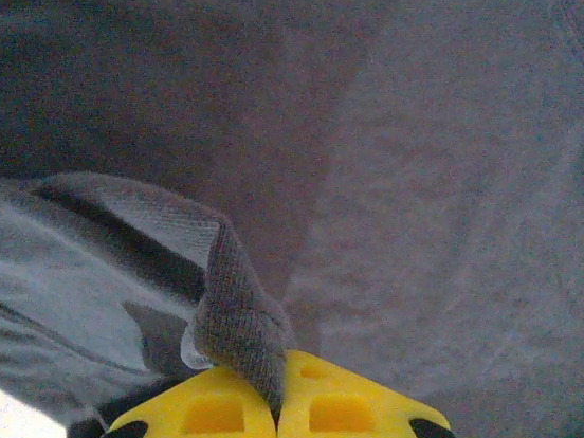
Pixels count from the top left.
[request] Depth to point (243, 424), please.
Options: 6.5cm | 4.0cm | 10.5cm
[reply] 6.5cm
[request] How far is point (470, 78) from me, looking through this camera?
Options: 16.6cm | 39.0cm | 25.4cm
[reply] 25.4cm
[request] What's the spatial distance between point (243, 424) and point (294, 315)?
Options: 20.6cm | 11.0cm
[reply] 20.6cm
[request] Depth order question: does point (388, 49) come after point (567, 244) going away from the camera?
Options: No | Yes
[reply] No
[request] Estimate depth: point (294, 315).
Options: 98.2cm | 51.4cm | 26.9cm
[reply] 26.9cm
